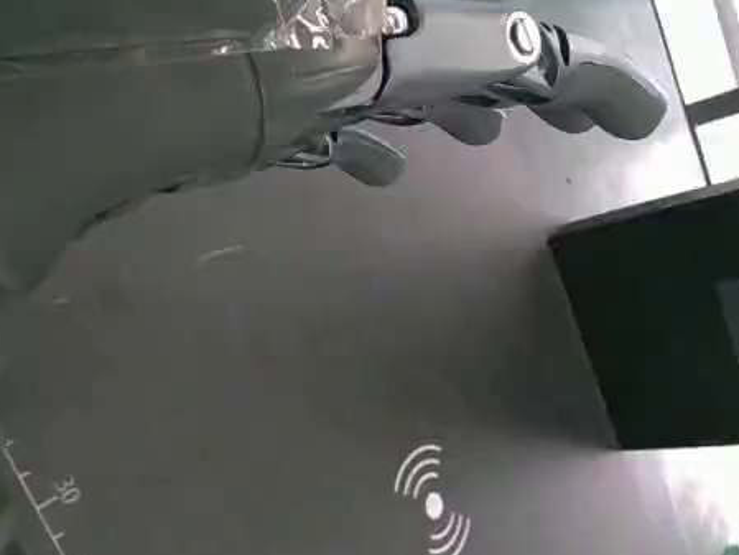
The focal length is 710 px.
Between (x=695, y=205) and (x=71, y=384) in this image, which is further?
(x=695, y=205)

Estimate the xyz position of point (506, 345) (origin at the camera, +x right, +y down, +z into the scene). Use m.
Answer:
(0.072, 0.035, 0.363)

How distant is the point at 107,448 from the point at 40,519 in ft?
0.079

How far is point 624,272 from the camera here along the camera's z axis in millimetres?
383

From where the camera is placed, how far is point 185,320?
23.4 cm

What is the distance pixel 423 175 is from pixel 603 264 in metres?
0.126

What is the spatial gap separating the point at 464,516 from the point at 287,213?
0.513ft

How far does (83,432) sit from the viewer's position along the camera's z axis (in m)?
0.205

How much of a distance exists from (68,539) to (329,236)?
0.457ft

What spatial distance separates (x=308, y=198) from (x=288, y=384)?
0.073 meters

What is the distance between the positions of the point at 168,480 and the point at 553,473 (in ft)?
0.743

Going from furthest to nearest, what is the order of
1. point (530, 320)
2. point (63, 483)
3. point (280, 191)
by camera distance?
point (530, 320), point (280, 191), point (63, 483)

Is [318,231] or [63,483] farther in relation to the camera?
[318,231]

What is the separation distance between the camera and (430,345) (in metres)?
0.318

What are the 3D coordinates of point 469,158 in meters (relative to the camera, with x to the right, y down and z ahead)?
(0.054, -0.063, 0.372)

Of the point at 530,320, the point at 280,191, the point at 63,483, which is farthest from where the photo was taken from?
the point at 530,320

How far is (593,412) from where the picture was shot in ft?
1.370

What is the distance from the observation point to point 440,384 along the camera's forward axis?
317mm

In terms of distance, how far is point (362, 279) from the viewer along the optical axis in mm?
295

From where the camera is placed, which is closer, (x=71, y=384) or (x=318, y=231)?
(x=71, y=384)

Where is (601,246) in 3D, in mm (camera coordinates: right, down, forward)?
(132, -18, 388)

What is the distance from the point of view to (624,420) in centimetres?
41.6

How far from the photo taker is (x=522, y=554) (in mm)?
338
